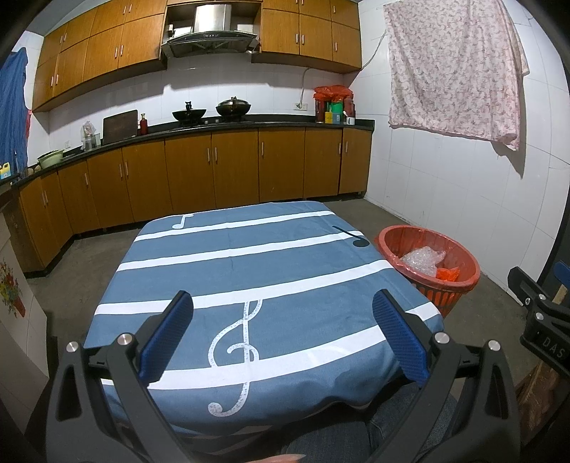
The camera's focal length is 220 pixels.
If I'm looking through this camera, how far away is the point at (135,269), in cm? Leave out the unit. 35.6
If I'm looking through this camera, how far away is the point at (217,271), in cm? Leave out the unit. 36.9
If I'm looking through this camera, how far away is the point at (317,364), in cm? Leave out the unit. 21.5
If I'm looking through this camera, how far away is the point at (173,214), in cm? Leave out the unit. 165.5
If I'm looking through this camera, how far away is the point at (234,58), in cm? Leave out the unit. 165.2
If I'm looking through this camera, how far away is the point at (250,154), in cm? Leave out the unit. 167.2
